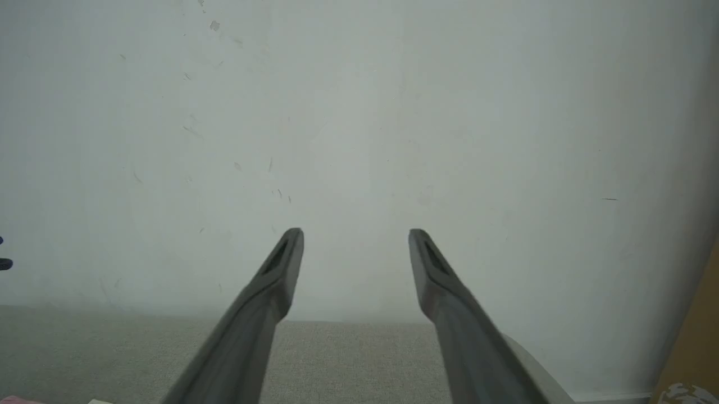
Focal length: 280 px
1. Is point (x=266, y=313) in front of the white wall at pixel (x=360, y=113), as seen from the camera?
Yes.
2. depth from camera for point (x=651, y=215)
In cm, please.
Depth: 54.2cm.
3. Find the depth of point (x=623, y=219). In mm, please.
Estimated at 545mm.
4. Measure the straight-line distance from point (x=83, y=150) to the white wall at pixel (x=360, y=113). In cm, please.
Approximately 52.7cm.
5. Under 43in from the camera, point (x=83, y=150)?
Yes.
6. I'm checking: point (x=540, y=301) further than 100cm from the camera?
No.
